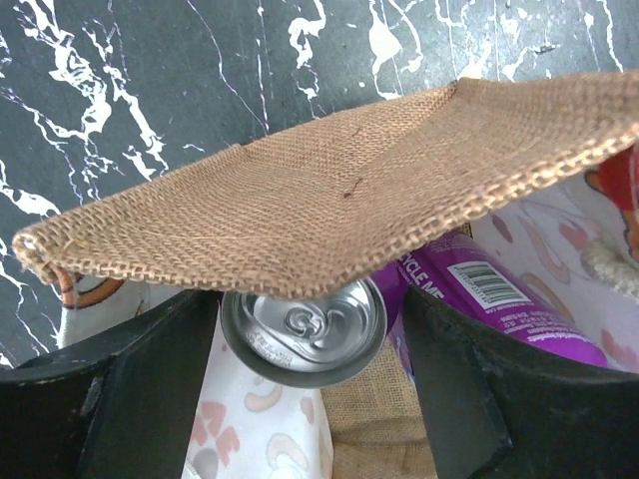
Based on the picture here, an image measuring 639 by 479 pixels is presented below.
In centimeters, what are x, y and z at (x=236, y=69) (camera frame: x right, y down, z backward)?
(-4.2, -9.6, -21.7)

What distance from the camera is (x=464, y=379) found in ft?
0.288

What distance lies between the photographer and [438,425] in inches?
4.19

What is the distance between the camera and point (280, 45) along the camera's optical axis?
210 mm

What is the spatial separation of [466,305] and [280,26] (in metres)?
0.170

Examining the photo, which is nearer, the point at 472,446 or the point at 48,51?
the point at 472,446

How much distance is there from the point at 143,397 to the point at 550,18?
0.765 ft

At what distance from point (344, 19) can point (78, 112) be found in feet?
0.551

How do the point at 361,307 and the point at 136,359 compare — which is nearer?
the point at 136,359

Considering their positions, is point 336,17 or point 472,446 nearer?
point 472,446

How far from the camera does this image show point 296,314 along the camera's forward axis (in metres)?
0.123

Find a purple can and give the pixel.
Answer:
[498, 293]

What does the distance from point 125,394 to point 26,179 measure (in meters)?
0.244

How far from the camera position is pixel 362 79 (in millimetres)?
208

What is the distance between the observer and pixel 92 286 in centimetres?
8.8

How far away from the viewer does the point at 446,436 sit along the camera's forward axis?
100 mm

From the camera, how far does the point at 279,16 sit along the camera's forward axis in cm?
20.5

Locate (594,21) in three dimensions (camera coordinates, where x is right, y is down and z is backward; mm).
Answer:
(135, -106, -186)
